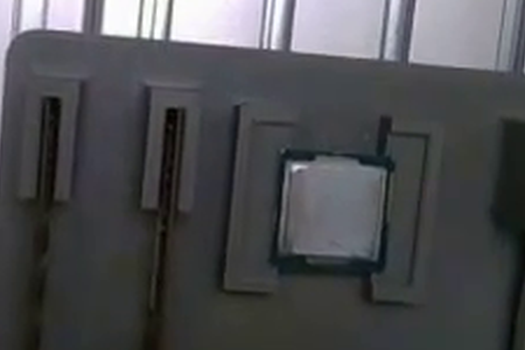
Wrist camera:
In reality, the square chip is 1.4 inches wide.
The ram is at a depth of 11.5 inches.
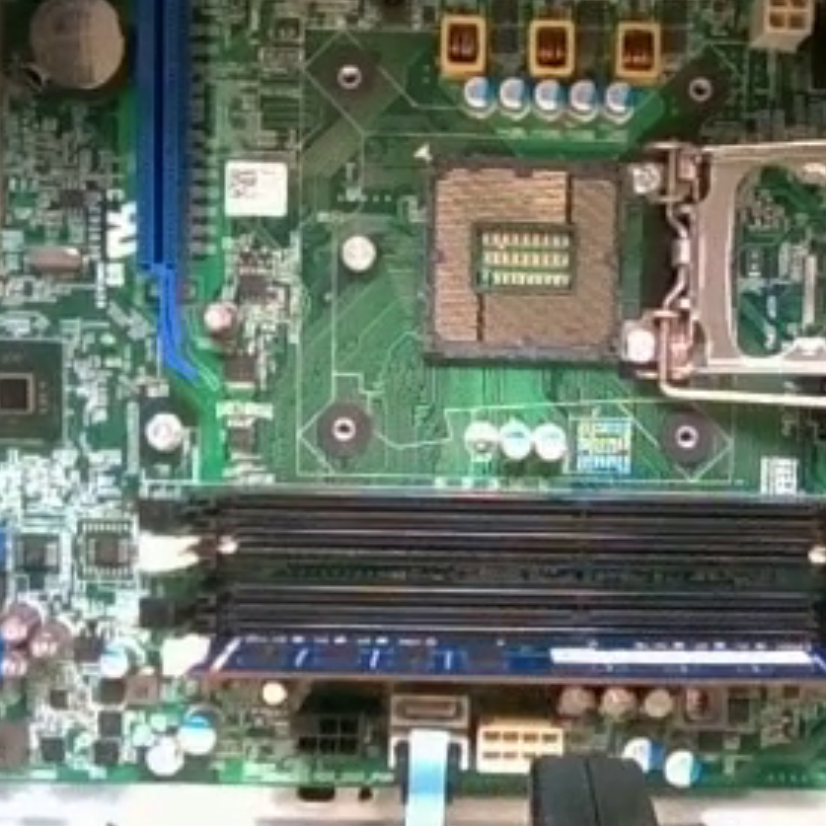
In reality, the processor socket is 1.6 inches wide.
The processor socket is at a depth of 9.9 inches.
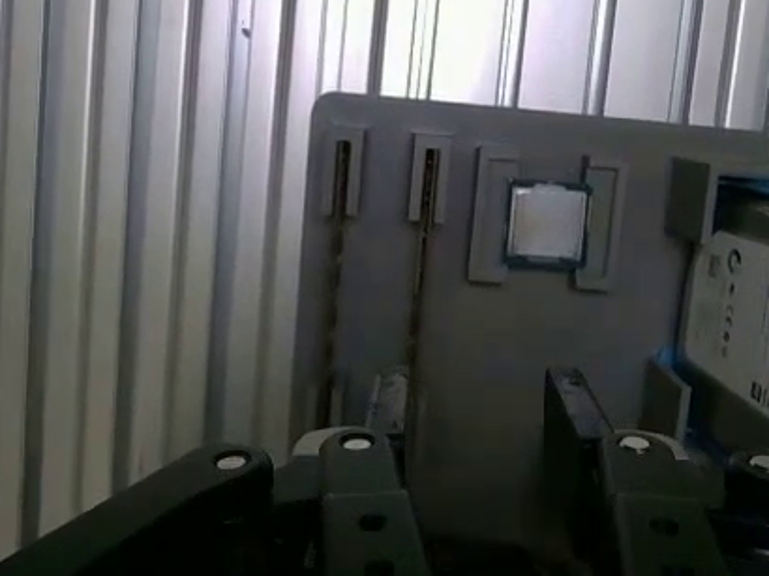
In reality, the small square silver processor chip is 1.3 inches wide.
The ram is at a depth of 12.8 inches.
